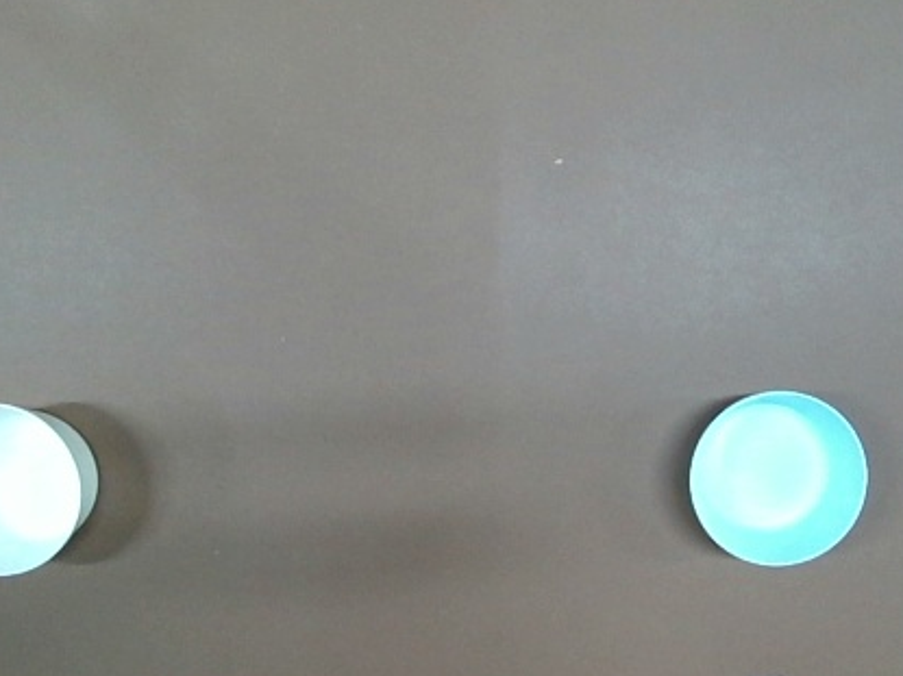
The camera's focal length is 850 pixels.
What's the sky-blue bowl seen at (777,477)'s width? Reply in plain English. The true width of the sky-blue bowl seen at (777,477) is 12.2cm.
